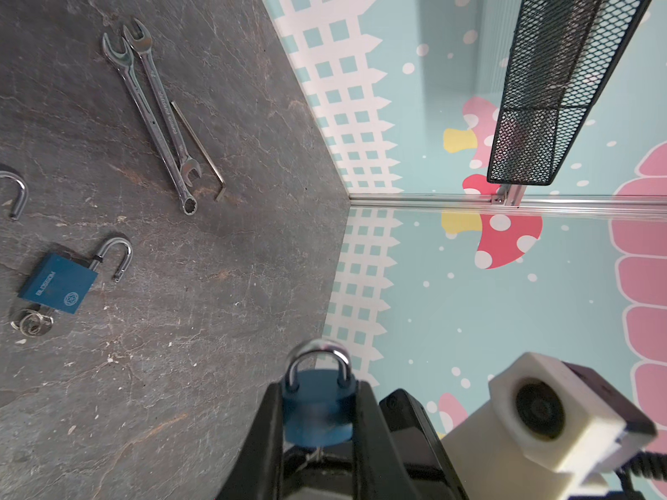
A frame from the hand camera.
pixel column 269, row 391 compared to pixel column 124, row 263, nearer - Pixel column 269, row 391.
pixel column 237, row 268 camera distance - 0.41 meters.
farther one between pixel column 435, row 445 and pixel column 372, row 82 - Pixel column 372, row 82.
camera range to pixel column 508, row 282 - 0.71 meters.
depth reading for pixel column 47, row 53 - 0.19 meters.
